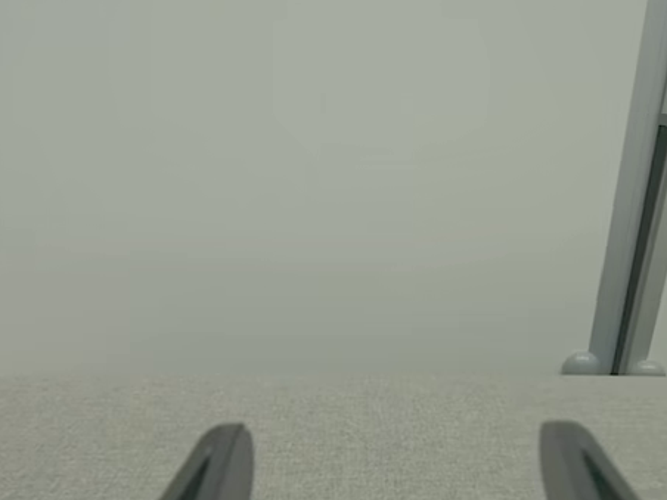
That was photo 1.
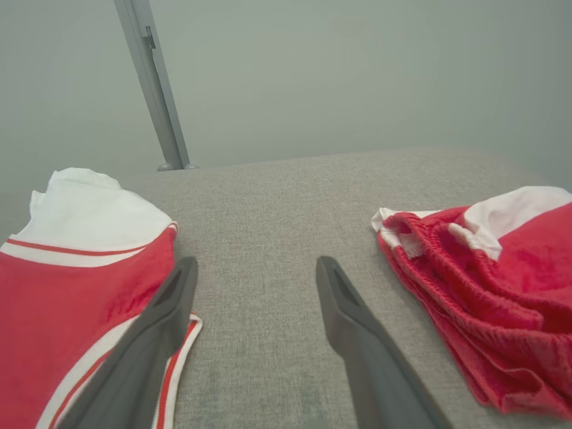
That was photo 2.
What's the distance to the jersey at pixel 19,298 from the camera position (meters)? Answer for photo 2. 0.169
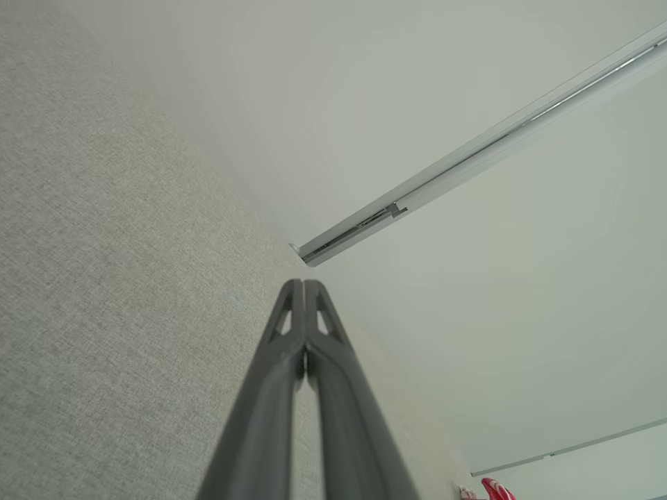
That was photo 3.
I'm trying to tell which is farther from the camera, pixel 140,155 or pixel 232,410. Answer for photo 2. pixel 140,155
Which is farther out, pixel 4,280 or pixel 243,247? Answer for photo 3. pixel 243,247
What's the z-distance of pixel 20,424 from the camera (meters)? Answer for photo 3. 0.128
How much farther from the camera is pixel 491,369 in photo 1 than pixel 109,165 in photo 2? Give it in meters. 0.116
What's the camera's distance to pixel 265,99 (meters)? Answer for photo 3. 0.665
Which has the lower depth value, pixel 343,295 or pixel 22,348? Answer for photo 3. pixel 22,348
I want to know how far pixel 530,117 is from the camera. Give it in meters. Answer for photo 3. 0.689
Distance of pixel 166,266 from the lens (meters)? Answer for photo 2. 0.178
